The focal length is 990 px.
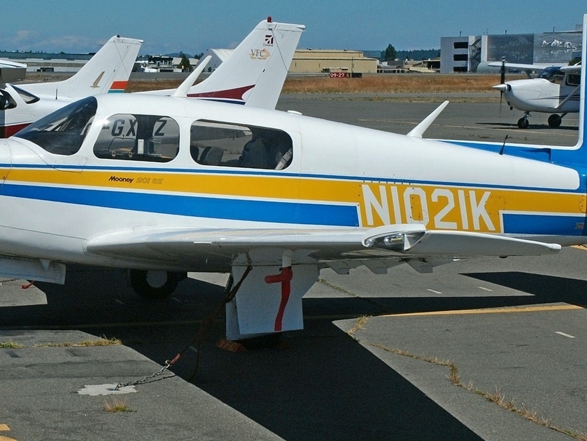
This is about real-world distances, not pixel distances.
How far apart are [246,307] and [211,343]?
2.81 ft

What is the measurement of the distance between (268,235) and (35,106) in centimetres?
1105

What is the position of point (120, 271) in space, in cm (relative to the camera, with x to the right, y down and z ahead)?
(-201, 60, 1154)

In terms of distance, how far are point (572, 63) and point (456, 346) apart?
37.8m

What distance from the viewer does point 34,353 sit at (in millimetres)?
8130

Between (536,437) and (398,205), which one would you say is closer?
(536,437)

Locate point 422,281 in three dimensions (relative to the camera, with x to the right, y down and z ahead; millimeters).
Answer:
(1494, 708, 11484)

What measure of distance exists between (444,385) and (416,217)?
84.0 inches

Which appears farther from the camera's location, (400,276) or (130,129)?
(400,276)

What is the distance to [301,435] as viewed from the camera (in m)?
6.40

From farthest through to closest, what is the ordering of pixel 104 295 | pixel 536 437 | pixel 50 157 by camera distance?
pixel 104 295 > pixel 50 157 > pixel 536 437

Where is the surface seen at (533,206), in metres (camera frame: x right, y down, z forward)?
(2.36, -0.14, 9.79)

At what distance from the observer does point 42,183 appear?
8.41 metres

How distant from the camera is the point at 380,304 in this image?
10.4 metres

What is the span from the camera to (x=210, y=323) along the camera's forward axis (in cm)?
823

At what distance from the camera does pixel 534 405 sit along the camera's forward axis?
7.13 metres

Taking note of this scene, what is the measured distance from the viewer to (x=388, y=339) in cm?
895

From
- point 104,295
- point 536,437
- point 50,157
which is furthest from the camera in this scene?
point 104,295

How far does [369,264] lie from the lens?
8324 mm

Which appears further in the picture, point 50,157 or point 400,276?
point 400,276

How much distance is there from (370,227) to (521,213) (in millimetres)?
1610

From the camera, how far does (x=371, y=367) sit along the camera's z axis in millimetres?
8037

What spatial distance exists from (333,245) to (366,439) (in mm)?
1406
